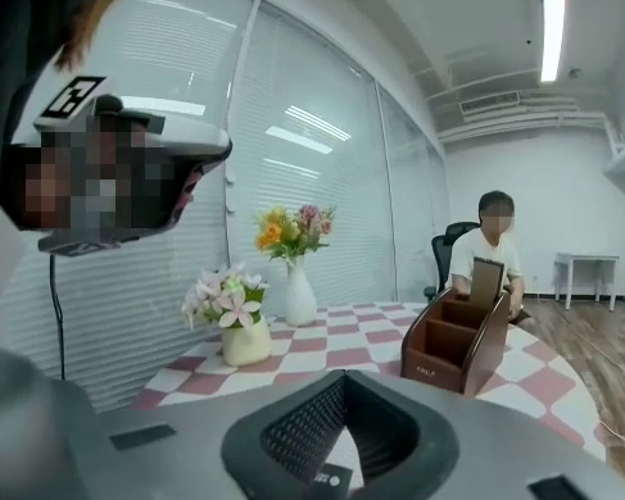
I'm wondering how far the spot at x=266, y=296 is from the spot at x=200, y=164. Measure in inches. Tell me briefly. Roughly 22.3 inches.
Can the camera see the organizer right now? Yes
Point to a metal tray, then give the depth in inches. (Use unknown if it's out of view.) unknown
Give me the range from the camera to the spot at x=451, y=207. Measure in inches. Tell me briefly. Roughly 105.9 inches from the viewpoint.
